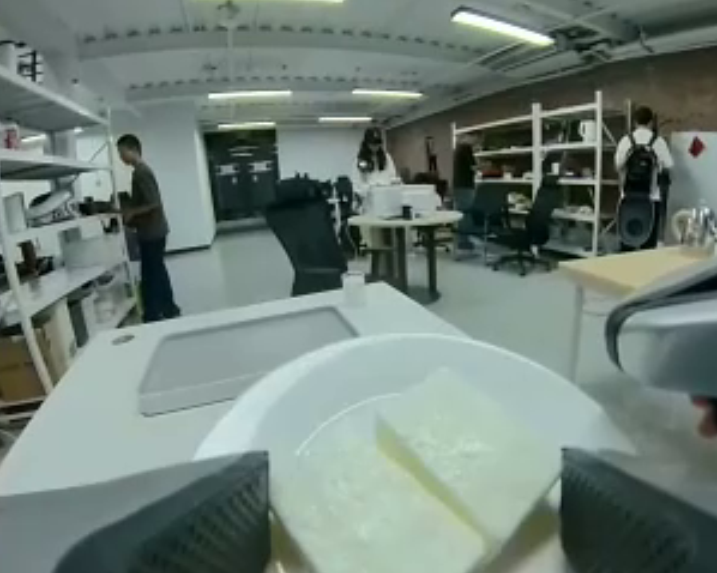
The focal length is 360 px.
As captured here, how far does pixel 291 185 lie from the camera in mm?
1996

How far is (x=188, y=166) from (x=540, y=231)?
5.514m

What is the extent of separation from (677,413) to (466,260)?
2.989 m

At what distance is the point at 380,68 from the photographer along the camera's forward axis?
15.633 feet

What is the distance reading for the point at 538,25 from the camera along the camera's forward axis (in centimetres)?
295.0

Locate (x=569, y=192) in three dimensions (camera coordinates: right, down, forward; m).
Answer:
(2.501, -1.144, 3.794)

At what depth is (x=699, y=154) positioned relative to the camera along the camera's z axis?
6.660 feet

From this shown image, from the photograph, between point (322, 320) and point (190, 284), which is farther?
point (190, 284)

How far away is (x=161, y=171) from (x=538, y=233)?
227.91 inches

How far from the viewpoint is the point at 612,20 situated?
2513mm

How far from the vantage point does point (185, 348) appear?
2.089 feet

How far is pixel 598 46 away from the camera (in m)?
2.794

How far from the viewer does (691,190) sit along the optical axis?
215.3 centimetres

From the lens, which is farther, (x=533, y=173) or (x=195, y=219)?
(x=195, y=219)

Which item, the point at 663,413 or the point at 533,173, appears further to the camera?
the point at 533,173

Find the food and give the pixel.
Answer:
(413, 499)

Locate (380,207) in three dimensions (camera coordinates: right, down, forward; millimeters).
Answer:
(149, -579, 2605)

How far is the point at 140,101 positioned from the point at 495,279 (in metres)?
5.445
